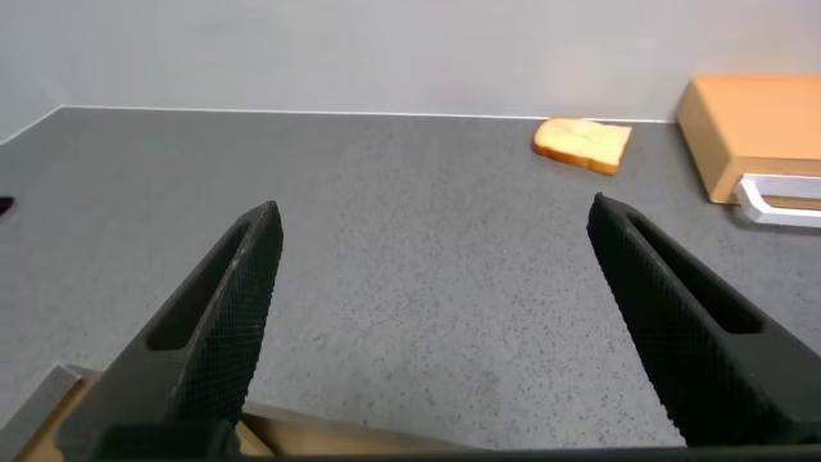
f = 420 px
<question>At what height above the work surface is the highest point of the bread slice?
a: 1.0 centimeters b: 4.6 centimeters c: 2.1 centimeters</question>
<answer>c</answer>
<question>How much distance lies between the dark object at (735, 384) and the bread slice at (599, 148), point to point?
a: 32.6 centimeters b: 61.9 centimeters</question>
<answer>b</answer>
